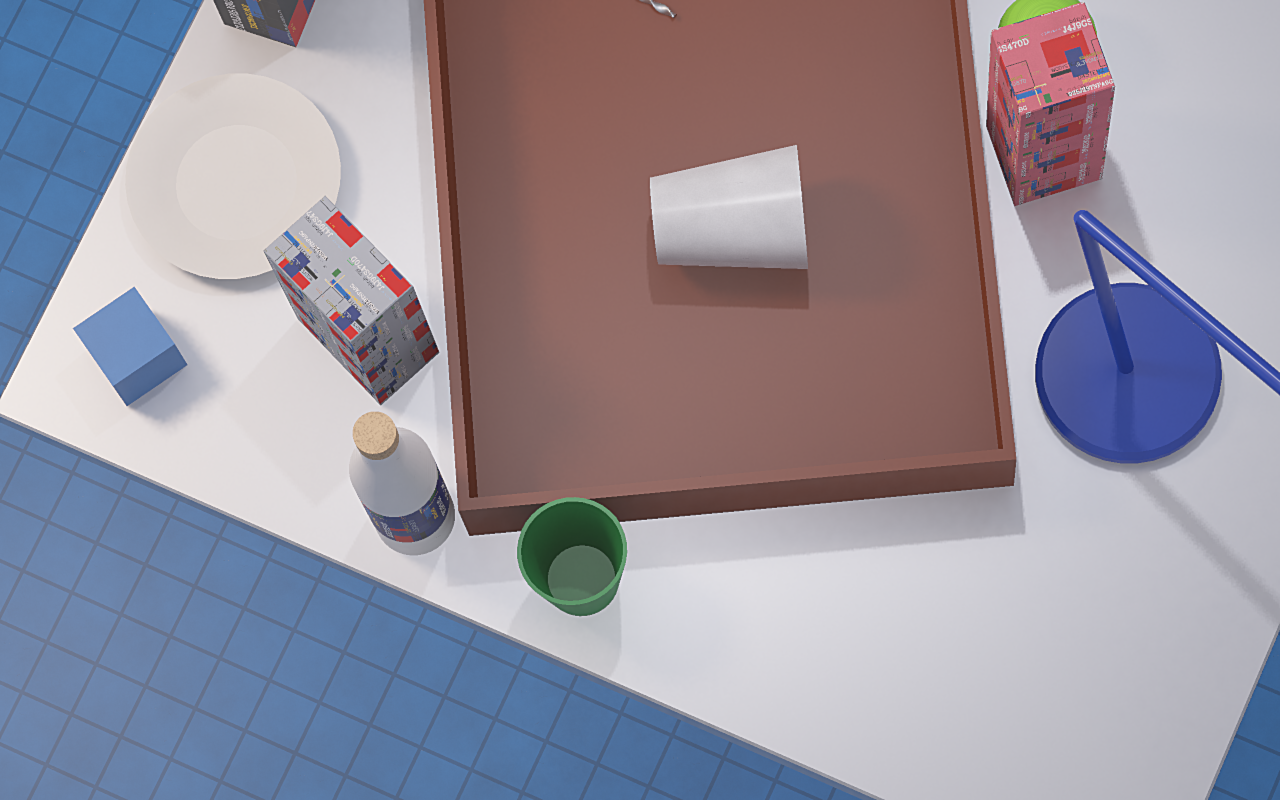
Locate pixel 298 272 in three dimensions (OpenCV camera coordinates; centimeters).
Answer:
(-24.1, -9.0, 282.4)

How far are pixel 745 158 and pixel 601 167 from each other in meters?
0.132

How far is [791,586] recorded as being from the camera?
290.9cm

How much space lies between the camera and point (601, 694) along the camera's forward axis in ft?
12.223

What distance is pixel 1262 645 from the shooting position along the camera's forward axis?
2.875 metres

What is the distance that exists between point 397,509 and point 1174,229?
2.040 feet

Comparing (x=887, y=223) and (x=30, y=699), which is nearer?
(x=887, y=223)

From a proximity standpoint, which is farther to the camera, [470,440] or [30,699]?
[30,699]

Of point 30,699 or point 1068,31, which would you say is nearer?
point 1068,31

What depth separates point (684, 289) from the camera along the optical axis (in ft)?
9.755

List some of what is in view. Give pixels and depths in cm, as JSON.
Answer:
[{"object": "block", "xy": [130, 346], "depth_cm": 293.5}, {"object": "box", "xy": [1049, 103], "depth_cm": 278.7}]

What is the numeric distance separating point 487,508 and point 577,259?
0.228 metres

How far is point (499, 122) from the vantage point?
118.85 inches

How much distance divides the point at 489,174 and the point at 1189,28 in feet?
1.762

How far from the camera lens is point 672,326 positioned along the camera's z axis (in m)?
2.966

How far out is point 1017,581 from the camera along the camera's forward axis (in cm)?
289.9

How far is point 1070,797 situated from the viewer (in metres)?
2.854

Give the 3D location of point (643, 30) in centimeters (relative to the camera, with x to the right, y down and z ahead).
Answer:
(0.3, -28.0, 303.2)
